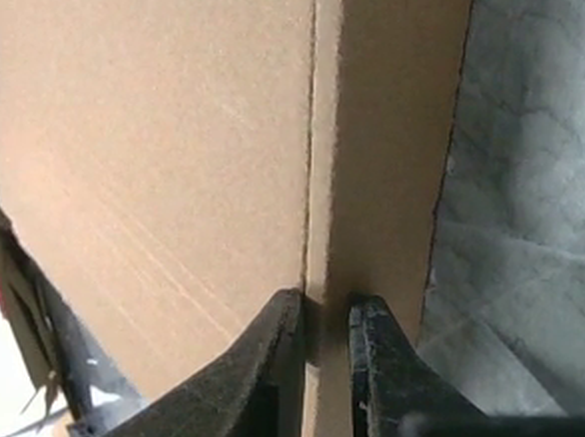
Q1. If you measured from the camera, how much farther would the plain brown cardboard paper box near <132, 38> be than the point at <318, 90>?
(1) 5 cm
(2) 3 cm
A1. 1

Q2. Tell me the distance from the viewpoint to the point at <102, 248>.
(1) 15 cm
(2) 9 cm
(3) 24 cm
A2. 3

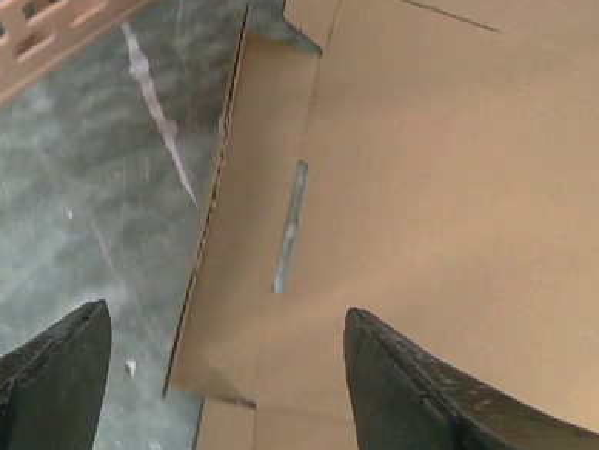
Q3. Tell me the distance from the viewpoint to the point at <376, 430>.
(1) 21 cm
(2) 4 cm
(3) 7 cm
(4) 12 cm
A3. 4

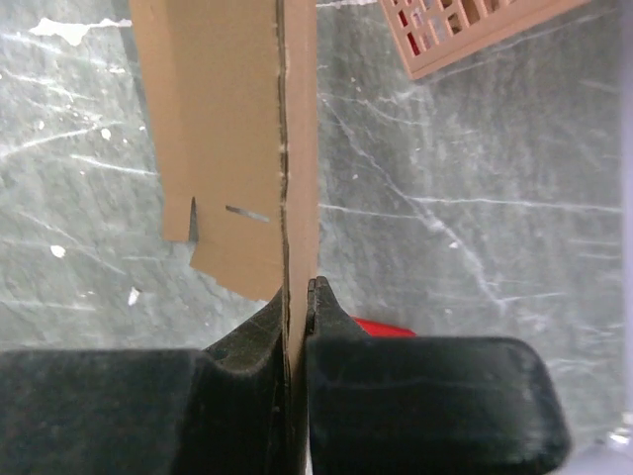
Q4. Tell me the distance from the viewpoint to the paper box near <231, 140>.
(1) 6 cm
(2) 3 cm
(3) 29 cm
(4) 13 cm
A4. 3

